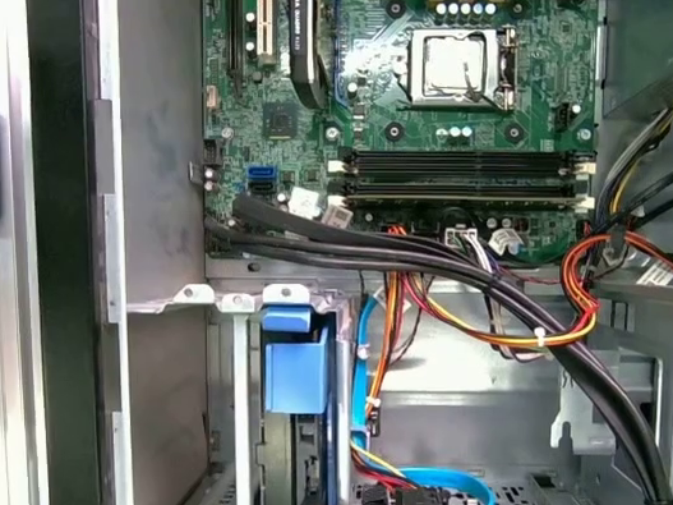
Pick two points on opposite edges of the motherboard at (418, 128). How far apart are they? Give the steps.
Actual span ≈ 24.3 cm
Edge pixels: (204, 128), (594, 128)
Span in pixels = 594 - 204 = 390 px
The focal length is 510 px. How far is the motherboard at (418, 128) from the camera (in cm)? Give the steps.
Distance from the camera = focal length × actual span / span in pixels = 510 × 24.3 / 390 = 31.8 cm
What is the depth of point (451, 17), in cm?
30.5
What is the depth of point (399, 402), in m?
0.344
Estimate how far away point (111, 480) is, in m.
0.179
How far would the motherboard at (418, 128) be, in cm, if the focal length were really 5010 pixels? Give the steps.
Distance from the camera = focal length × actual span / span in pixels = 5010 × 24.3 / 390 = 312.2 cm
